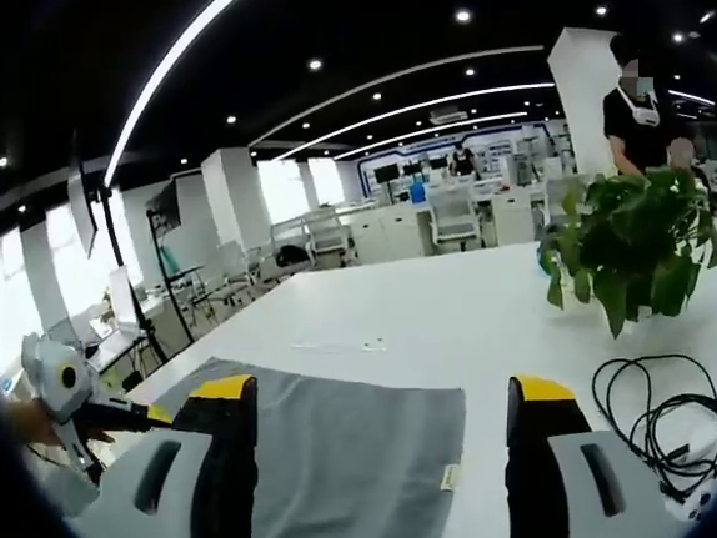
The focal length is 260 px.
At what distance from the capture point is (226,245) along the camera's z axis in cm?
348.4

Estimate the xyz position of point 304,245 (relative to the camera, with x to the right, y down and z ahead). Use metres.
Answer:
(-0.634, -0.275, 3.044)

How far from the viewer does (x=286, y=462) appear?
31.1 cm

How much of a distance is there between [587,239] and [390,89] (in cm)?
475.7

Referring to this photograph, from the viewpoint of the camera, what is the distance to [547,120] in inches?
171.53

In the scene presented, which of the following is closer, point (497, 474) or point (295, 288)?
point (497, 474)

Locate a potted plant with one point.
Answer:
(630,252)

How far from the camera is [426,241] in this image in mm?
2839

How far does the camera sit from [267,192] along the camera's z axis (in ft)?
16.51

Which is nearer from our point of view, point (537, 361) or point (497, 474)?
point (497, 474)

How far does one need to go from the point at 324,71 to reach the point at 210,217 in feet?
11.70

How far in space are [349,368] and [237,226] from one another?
14.236ft

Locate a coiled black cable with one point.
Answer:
(661, 421)

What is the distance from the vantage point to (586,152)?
2.00 m

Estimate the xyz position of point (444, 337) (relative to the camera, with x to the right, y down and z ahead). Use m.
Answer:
(0.179, 0.146, 0.527)

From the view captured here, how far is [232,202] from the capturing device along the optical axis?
13.643 feet

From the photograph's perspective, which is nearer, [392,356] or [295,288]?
[392,356]

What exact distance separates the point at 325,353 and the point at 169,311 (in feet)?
7.54

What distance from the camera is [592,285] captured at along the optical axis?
11.73 inches
